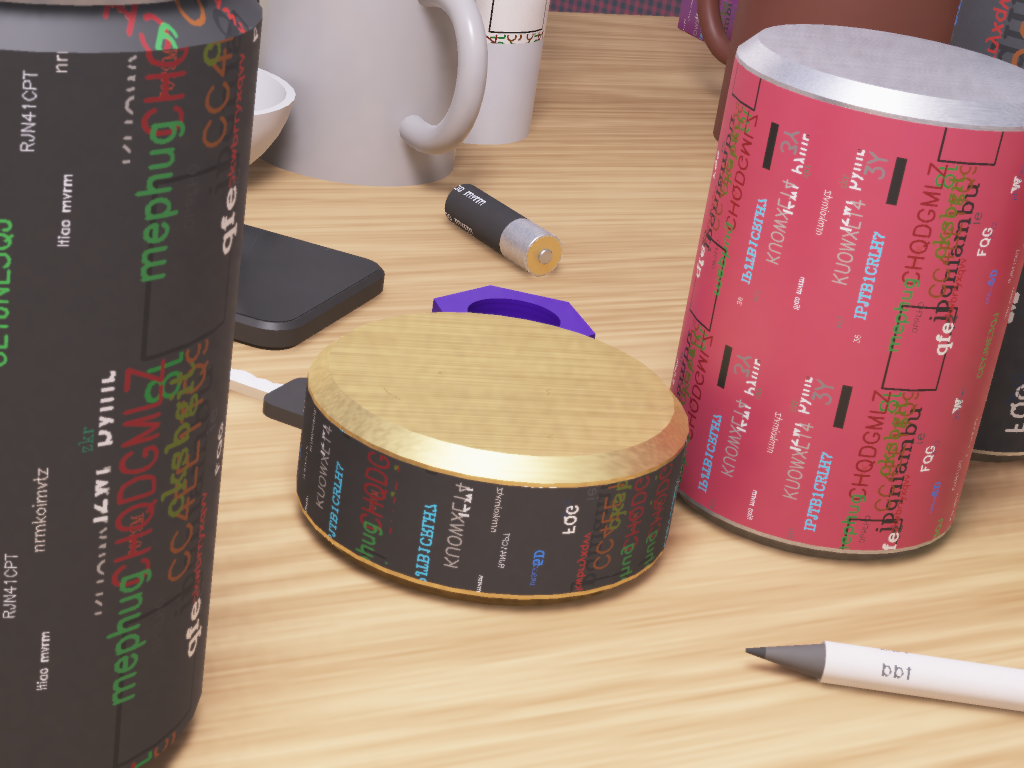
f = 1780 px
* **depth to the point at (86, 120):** 24.0 cm.
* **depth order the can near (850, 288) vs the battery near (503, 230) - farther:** The battery.
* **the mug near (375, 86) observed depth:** 61.1 cm.
